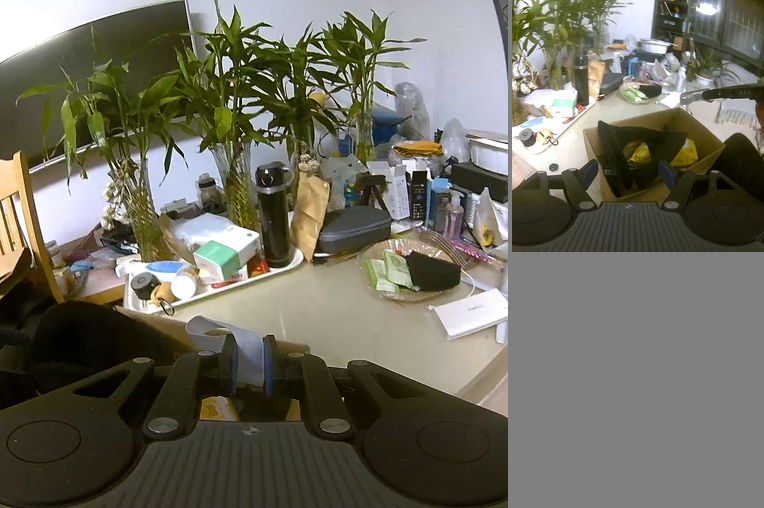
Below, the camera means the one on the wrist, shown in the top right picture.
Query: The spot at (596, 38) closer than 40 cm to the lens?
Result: No
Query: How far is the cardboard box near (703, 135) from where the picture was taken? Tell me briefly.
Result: Maybe 33.2 cm.
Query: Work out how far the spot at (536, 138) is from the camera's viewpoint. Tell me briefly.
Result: I'd estimate 41.5 cm.
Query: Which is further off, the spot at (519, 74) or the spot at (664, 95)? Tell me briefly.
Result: The spot at (664, 95), it's more distant.
